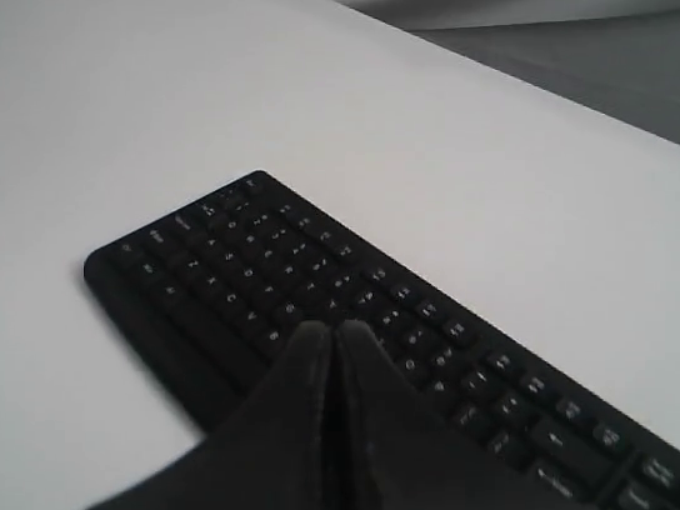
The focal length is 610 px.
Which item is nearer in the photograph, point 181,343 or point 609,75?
point 181,343

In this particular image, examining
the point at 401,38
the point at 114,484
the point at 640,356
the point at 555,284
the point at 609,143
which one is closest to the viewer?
the point at 114,484

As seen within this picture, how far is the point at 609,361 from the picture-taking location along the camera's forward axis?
34.2 cm

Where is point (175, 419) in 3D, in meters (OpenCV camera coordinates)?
(-0.082, 0.082, 0.310)

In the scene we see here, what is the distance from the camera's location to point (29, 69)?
597 millimetres

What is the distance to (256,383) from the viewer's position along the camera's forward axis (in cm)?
30.5

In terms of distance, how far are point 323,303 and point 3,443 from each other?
170mm

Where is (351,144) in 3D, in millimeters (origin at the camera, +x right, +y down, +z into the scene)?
(10, -92, 509)

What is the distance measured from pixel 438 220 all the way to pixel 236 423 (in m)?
0.364

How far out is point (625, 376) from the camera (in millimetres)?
335

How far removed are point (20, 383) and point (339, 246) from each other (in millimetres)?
188

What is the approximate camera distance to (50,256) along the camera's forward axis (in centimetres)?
39.4

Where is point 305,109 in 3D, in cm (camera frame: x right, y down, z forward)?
(-3.1, -13.2, 55.3)

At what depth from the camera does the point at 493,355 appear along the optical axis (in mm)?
313

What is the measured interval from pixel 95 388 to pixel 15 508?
0.066 m

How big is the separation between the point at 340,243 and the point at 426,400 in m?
0.121

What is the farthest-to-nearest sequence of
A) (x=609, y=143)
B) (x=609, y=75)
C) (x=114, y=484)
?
(x=609, y=75) → (x=609, y=143) → (x=114, y=484)

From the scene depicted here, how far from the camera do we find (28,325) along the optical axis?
35.1 centimetres

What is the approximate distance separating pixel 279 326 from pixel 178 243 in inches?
3.72

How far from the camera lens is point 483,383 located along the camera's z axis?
11.83 inches

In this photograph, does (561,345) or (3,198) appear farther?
(3,198)

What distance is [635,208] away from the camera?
1.474 ft

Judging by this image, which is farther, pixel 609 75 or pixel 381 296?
pixel 609 75
